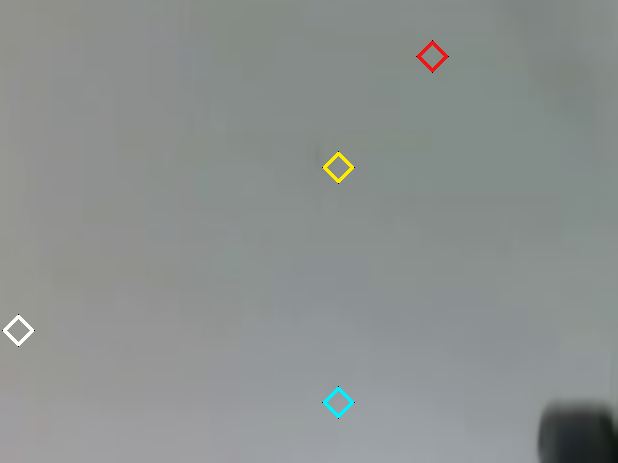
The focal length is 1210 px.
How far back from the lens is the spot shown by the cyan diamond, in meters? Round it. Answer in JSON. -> {"result_m": 0.21}
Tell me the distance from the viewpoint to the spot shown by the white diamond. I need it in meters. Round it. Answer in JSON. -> {"result_m": 0.21}
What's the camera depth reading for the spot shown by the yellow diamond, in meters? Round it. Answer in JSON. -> {"result_m": 0.20}
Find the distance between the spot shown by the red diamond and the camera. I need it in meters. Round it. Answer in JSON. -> {"result_m": 0.20}
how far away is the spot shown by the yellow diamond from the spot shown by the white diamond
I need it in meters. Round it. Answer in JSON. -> {"result_m": 0.06}
